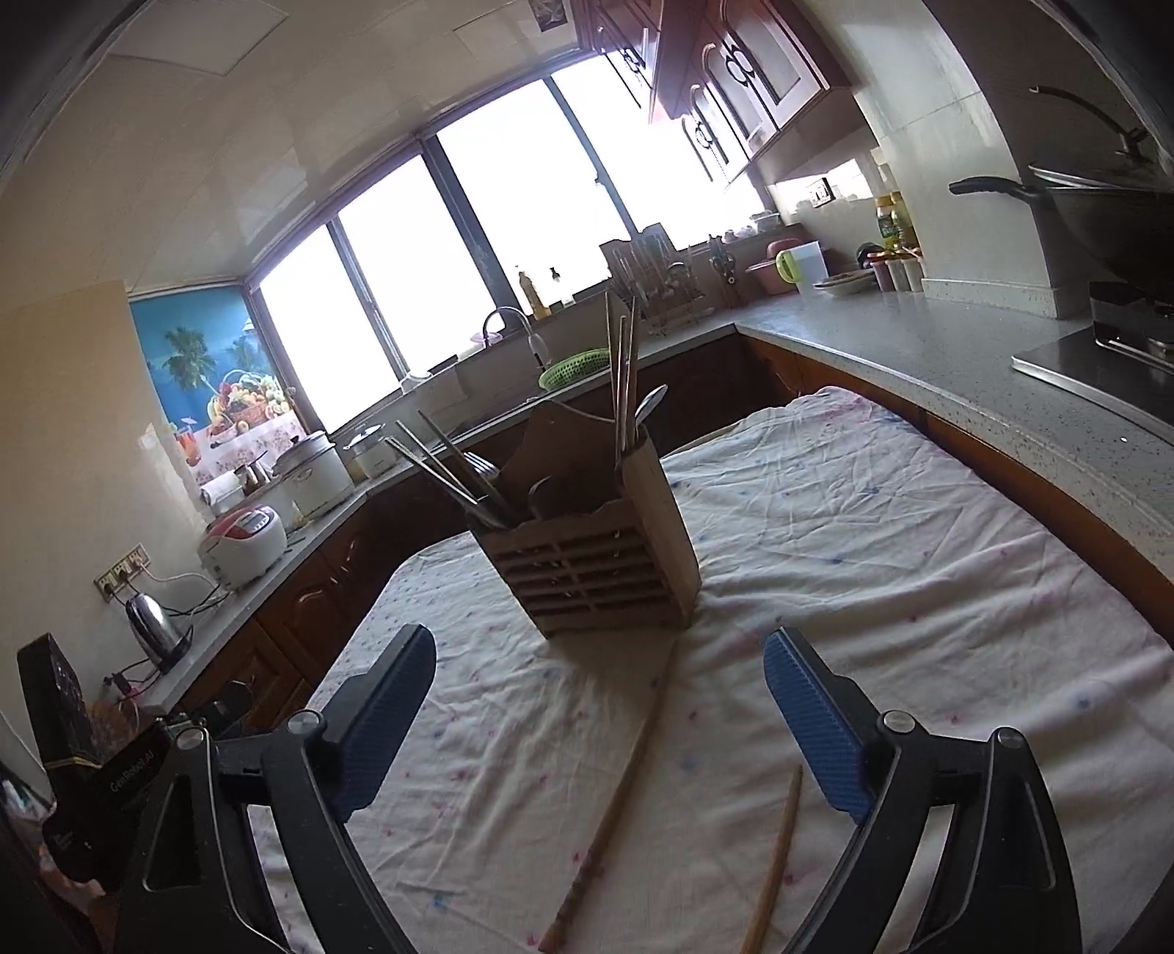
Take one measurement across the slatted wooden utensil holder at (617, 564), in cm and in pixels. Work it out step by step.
True size ≈ 15.2 cm
Edges: (492, 561), (670, 492)
Apparent size = √((670 - 492)² + (561 - 492)²) = 191 px
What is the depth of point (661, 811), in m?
0.198
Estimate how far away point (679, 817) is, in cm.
19.0
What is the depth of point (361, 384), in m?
2.136
